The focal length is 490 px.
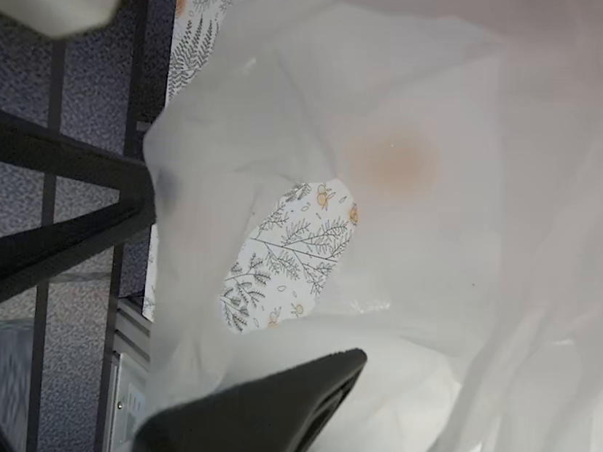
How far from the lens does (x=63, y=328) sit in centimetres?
66.0

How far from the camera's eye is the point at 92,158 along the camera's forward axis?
167mm

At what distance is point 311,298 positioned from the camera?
1.434 feet

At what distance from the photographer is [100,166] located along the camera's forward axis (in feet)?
0.554

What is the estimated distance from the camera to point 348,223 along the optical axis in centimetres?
40.8

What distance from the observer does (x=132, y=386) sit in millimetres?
665

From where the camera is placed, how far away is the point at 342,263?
0.412 m
